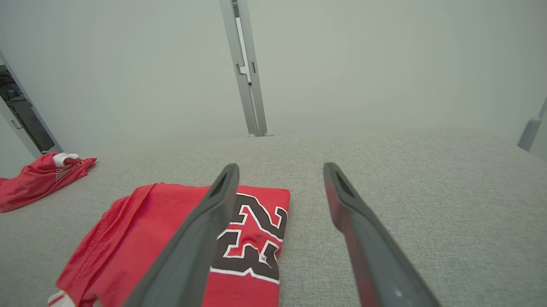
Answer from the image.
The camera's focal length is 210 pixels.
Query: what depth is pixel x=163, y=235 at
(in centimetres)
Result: Approximately 21.5 centimeters.
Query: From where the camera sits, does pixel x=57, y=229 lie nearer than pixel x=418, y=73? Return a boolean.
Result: True
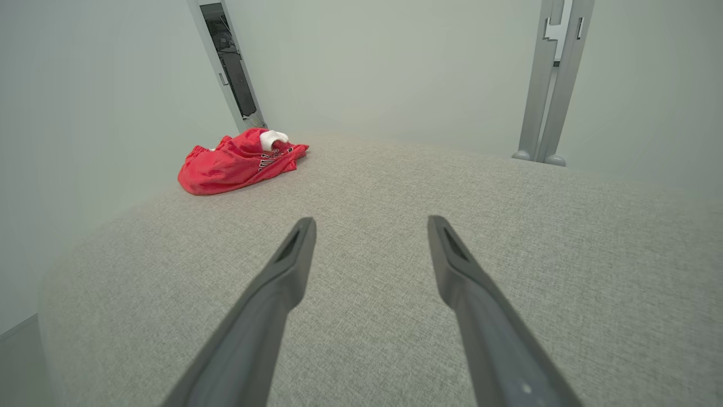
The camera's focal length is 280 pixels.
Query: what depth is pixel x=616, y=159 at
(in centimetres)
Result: Approximately 54.1 centimeters.
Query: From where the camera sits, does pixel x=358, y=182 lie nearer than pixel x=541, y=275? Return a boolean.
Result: False
